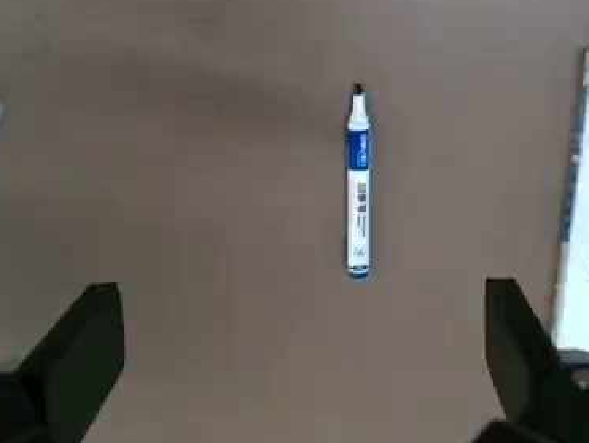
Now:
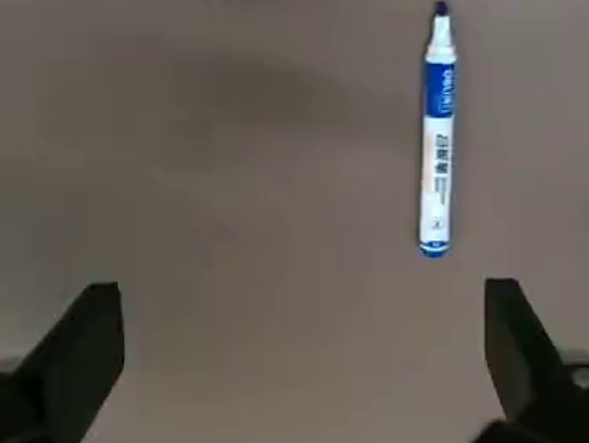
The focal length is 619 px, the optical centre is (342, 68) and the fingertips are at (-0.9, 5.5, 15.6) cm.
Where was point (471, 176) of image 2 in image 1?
[383, 213]
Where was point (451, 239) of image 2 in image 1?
[371, 264]
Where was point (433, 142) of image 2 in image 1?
[355, 189]
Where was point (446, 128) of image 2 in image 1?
[364, 178]
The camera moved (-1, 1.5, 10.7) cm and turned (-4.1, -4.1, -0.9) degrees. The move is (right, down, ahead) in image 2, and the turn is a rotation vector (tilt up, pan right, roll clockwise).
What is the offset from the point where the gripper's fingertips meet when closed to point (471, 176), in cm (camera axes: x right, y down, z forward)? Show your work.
In image 1: (383, 213)
Lens distortion: small
Corrected for the turn = (383, 213) rotated by (4.1, 4.1, 0.9) degrees = (425, 169)
Shift in x = 425 - 471 = -46 px
Pixels from centre = 425 - 342 = 83 px
Depth = (focal length * move right - pixels from centre * move ahead) / shift = (619 * (-1) - 83 * 10.7) / (-46) = (-619 - 888.1) / (-46) = -1507.1 / (-46) = 32.8 cm
Right of the camera = (x - centre x) * depth / focal length = (471 - 342) * 32.8 / 619 = 6.8 cm
Down from the camera = (y - centre y) * depth / focal length = (176 - 68) * 32.8 / 619 = 5.7 cm
From the fingertips = (right, down, depth) - fingertips = (6.8, 5.7, 32.8) - (-0.9, 5.5, 15.6) = (7.7, 0.2, 17.2) cm
Would the fingertips close on that exact spot? no
